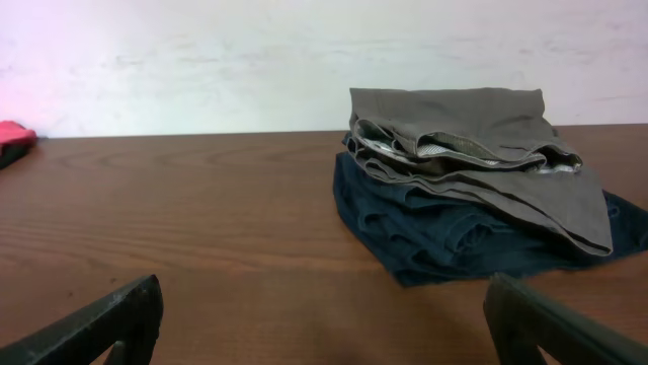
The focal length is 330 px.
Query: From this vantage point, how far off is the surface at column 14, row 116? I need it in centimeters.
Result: The camera is 66.7 cm from the surface at column 14, row 116.
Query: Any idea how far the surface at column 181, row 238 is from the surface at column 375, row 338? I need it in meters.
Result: Best guess: 0.246 m.
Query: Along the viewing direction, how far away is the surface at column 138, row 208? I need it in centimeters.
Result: It's 44.3 cm away.
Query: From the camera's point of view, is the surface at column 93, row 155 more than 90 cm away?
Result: No.
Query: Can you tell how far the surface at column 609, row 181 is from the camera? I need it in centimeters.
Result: Depth: 42.7 cm.
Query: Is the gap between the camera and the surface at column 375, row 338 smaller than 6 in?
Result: No.
